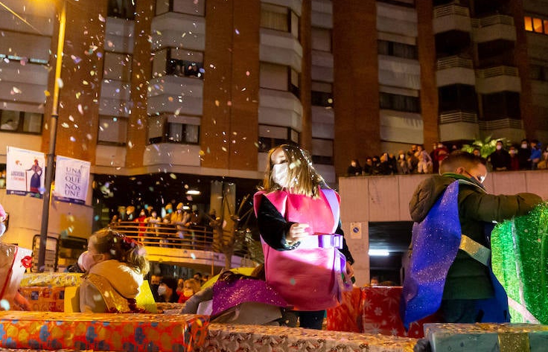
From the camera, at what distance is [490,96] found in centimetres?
2538

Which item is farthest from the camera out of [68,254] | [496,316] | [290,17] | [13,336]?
[290,17]

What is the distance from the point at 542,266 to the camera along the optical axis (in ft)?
7.83

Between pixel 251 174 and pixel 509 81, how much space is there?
1457 cm

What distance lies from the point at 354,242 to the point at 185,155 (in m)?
8.19

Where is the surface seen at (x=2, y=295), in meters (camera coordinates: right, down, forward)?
(-1.62, 0.72, 2.84)

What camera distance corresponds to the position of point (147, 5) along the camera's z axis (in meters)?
21.6

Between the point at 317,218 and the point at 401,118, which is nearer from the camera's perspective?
the point at 317,218

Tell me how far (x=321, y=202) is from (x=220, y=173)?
1749 centimetres

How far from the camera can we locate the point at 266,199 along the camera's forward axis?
2708mm

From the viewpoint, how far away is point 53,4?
2047cm

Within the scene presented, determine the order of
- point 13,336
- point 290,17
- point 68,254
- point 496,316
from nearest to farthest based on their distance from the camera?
point 13,336 < point 496,316 < point 68,254 < point 290,17

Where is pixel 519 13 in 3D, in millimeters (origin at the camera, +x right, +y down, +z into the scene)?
(12858, -8457, 25961)

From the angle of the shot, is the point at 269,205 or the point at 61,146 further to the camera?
the point at 61,146

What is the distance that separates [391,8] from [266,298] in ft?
81.4

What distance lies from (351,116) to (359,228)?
9.31 metres

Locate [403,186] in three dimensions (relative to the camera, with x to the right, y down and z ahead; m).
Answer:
(4.10, 0.37, 15.24)

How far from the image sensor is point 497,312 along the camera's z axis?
259 cm

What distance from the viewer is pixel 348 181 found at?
15940mm

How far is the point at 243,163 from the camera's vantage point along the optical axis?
20407 millimetres

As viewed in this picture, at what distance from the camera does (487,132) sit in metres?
24.7

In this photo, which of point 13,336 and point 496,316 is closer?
point 13,336

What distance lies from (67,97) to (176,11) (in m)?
5.85
